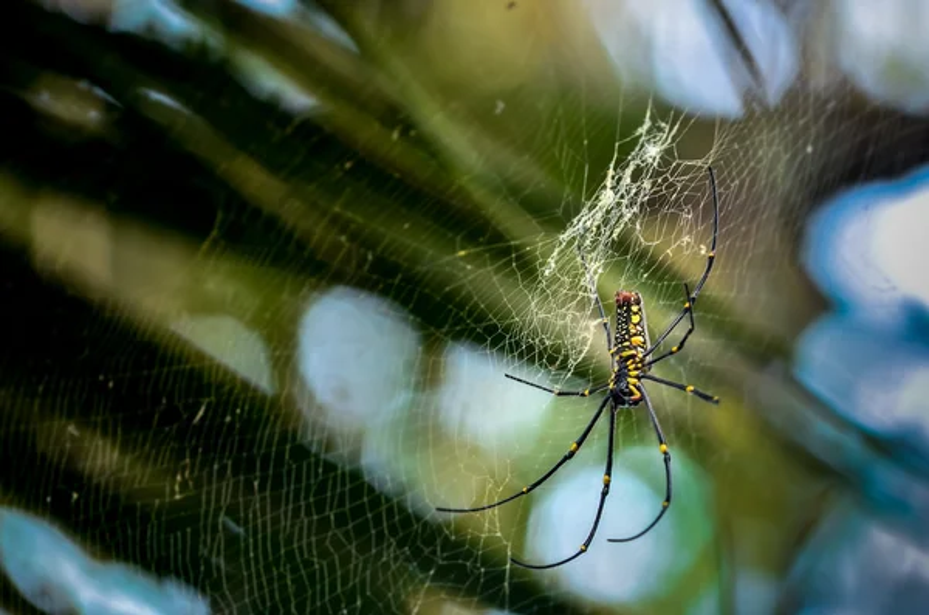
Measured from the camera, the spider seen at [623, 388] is 33.3 cm away.
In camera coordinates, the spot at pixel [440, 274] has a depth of 41.8 cm.
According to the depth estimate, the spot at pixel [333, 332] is 47.3 cm from the camera.
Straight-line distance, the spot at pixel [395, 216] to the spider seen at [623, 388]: 14.7 cm.
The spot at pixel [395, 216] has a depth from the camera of 43.1 cm.
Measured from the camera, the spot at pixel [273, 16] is 43.9 cm away.
